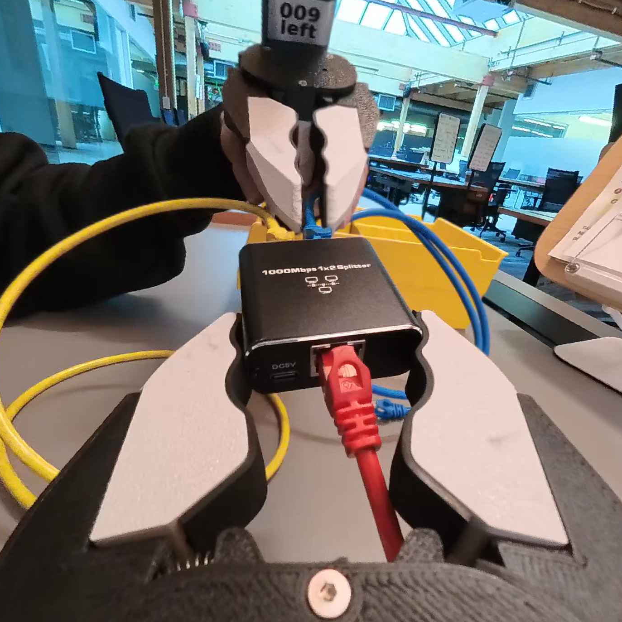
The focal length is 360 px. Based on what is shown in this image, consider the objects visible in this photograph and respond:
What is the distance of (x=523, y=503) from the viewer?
0.061 m

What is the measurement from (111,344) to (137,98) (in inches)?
53.75

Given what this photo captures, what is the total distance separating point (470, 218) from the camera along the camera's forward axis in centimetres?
378.3

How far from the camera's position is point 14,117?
4657mm

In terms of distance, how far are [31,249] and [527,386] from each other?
469 mm

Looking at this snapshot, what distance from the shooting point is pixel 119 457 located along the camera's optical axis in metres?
0.073

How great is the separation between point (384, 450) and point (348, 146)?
0.193m

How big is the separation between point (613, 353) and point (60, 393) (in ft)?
1.884

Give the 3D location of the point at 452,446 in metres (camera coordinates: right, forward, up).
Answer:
(0.030, 0.073, -0.029)

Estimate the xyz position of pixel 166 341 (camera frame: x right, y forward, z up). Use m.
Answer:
(-0.131, 0.342, -0.031)

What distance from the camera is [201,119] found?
30.7 centimetres

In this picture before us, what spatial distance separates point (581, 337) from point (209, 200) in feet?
1.666

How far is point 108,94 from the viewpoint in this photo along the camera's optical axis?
1160mm

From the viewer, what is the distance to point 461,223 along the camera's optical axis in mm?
3797

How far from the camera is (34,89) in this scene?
4.641m

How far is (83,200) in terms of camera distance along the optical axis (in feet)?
1.078

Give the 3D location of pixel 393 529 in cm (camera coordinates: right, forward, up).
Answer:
(2.1, 8.5, -5.5)
